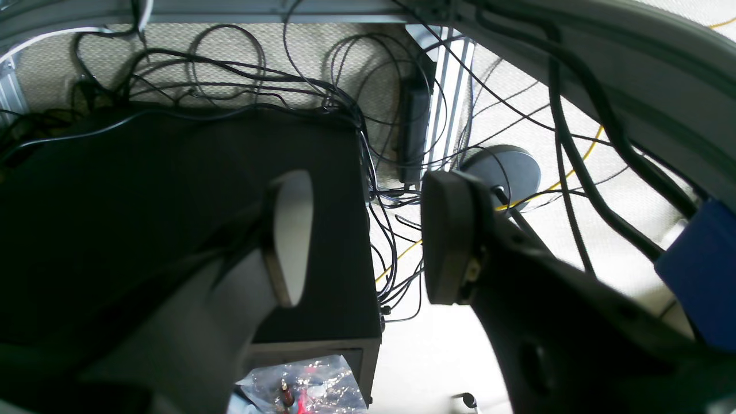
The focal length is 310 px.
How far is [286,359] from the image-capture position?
258 mm

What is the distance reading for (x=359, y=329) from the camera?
0.851 ft

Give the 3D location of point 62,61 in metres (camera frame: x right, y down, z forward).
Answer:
(-0.500, -0.239, 0.491)

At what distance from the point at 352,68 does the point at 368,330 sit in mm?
431

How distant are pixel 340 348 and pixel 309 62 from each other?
0.449m

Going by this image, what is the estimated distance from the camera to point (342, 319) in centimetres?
26.3

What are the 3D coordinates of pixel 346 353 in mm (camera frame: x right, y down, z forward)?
(-23, 120, 263)

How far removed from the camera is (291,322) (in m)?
0.257

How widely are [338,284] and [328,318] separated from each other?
0.034 meters

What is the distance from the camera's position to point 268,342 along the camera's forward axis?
0.245 metres

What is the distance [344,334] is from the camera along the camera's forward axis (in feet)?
0.835

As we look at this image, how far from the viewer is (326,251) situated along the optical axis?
0.315 m

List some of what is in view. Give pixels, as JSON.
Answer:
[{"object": "black box", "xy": [172, 200]}]

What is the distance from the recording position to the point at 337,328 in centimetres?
25.8
